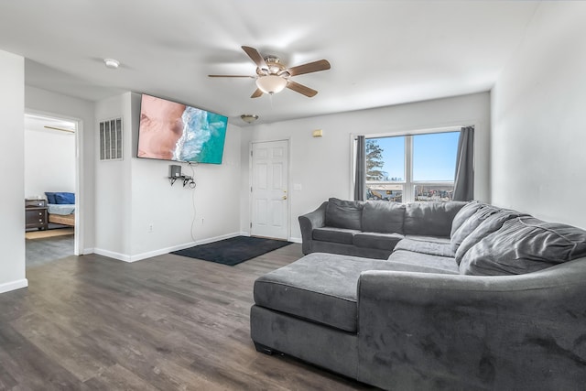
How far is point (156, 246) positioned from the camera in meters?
4.25

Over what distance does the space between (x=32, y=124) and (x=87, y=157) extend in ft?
11.8

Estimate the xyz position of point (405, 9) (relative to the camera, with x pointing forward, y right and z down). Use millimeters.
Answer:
(2023, 870, -1442)

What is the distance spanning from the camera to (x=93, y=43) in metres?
2.51

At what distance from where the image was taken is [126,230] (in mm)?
3938

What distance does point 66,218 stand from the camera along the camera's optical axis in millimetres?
6180

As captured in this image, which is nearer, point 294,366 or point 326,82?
point 294,366

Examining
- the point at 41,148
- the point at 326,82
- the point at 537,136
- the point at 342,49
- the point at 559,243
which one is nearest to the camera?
the point at 559,243

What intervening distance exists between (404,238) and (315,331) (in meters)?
2.36

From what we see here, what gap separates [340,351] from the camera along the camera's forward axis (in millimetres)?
1456

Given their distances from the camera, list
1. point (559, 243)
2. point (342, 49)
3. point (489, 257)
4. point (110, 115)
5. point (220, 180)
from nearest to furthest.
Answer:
point (559, 243) < point (489, 257) < point (342, 49) < point (110, 115) < point (220, 180)

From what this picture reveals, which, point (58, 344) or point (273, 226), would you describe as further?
point (273, 226)

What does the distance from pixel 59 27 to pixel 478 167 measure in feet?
16.9

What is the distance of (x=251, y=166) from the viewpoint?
588cm

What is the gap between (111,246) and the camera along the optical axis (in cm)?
413

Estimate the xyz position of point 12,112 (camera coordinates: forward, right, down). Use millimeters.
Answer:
(2789, -3001, -891)

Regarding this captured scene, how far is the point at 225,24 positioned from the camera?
7.23ft

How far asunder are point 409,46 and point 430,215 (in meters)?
2.24

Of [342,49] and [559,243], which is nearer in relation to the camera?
[559,243]

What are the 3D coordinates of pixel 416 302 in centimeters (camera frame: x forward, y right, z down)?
(125, 59, 51)

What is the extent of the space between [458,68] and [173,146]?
4.11 metres

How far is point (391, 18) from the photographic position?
84.4 inches

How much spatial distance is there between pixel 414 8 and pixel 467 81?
6.42ft
